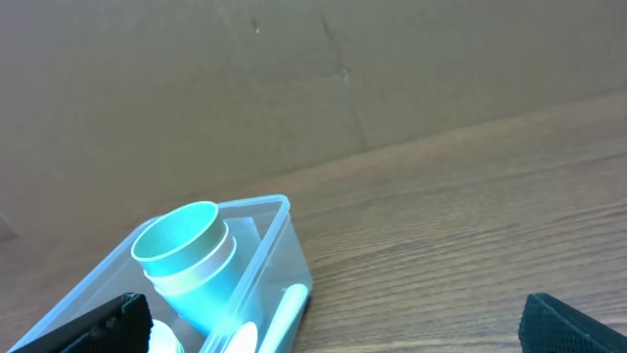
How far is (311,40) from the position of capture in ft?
1.841

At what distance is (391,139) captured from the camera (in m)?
0.612

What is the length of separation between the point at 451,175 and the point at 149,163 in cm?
52.9

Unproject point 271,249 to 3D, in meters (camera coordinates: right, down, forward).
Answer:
(-0.032, 0.056, 0.301)

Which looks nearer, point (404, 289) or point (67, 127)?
point (404, 289)

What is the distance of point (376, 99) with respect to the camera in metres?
0.587

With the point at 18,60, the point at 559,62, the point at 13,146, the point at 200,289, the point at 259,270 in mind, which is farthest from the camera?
the point at 13,146

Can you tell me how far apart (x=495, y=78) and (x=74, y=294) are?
558 mm

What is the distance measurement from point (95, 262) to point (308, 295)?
1.388ft

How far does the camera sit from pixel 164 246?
34.2 cm

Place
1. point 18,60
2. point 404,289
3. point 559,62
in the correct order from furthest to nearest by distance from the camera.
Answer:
1. point 18,60
2. point 559,62
3. point 404,289

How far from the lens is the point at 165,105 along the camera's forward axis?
2.157 feet

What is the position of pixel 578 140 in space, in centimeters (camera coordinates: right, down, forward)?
(31.1, -4.2, 44.2)

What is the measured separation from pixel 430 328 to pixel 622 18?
1.554 ft

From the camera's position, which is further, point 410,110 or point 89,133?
point 89,133

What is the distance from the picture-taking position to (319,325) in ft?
1.125

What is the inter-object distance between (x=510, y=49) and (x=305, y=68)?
0.289 m

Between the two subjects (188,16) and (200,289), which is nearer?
(200,289)

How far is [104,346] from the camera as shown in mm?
80

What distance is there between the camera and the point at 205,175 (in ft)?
2.338

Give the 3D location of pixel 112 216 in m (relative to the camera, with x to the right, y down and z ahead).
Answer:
(-0.401, 0.079, 0.796)

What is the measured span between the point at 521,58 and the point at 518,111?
0.252 feet

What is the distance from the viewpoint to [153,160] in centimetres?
71.8
